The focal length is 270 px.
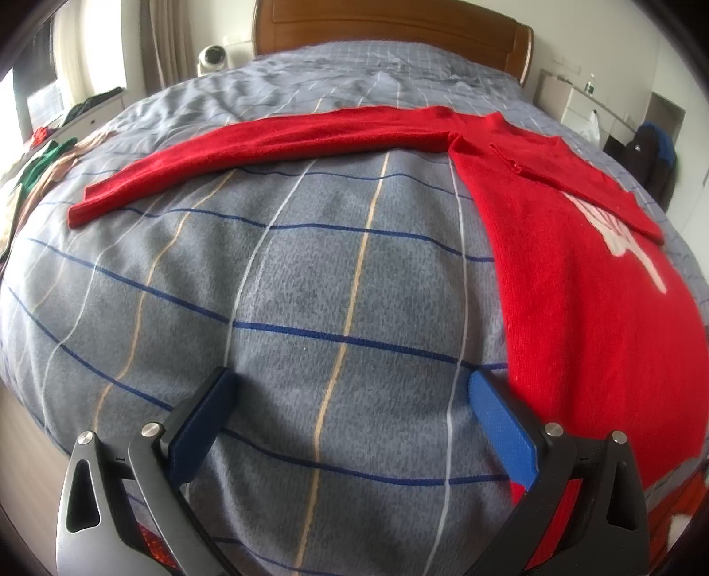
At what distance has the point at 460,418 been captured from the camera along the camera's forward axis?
86 mm

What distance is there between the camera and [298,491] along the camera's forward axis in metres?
0.07

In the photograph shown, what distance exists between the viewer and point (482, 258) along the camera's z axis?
0.12m

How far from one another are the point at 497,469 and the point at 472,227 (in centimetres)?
11.8

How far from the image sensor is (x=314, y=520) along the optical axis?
70 mm

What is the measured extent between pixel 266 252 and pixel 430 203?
3.64 inches

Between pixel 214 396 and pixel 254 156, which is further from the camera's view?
pixel 254 156

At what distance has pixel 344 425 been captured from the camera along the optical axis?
8.5 cm

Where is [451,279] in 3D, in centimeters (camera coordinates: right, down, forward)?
(4.3, -0.6, 11.3)

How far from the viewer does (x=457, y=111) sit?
1.154ft

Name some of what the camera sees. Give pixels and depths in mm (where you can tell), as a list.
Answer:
- sweater (589, 319)
- wooden headboard (390, 26)
- duvet (309, 310): 103 mm

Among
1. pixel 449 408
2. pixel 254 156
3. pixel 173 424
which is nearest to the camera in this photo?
pixel 173 424

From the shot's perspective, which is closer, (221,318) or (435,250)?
(221,318)

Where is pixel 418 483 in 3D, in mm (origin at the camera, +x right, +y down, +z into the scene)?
(23, 67, 77)

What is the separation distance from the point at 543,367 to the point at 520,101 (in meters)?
1.28

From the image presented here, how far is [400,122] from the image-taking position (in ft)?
0.79

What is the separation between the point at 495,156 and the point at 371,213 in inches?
6.38

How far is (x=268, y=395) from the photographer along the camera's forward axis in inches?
3.48
